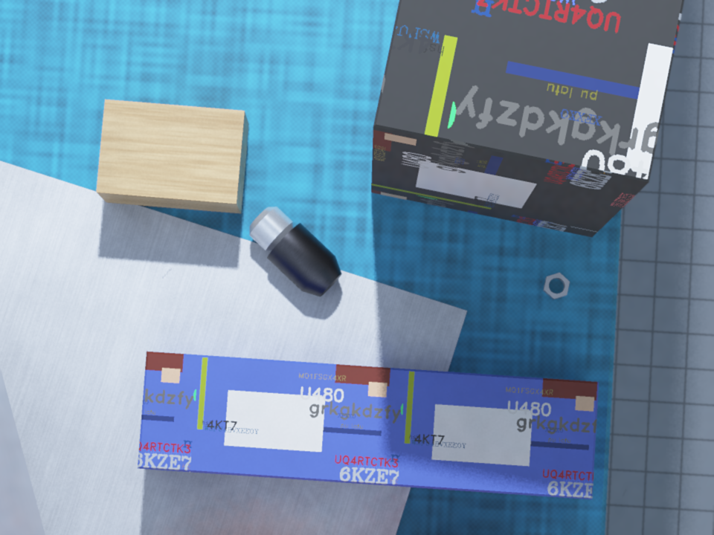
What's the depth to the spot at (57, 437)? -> 34.5 inches.
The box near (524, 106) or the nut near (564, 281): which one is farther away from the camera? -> The nut.
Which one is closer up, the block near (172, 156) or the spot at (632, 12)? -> The spot at (632, 12).
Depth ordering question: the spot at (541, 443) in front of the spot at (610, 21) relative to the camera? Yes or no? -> No.
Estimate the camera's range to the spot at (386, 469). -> 32.9 inches.
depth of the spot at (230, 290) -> 34.7 inches.
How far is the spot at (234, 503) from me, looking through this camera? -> 34.4 inches.
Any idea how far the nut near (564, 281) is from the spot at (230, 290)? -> 5.4 inches.
